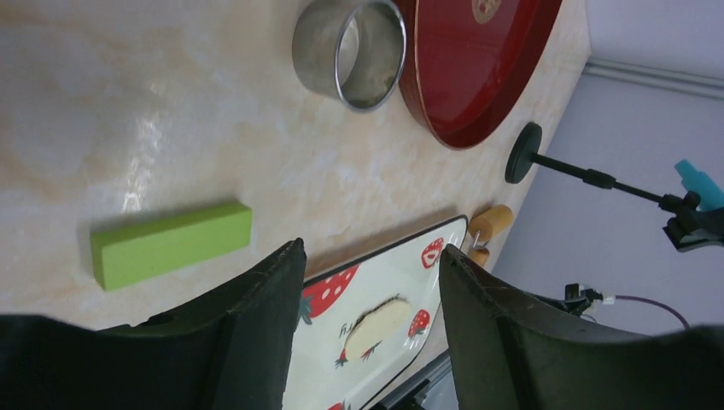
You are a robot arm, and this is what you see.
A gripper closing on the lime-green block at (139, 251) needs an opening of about 2.6 cm.
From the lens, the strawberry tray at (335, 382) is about 42.2 cm away.
